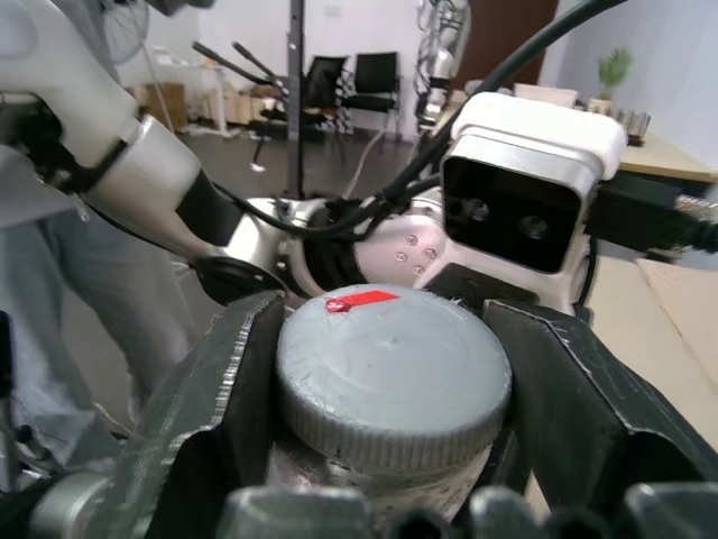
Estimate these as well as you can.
Question: I'd like to know the width of the lid.
Answer: 1.6 inches

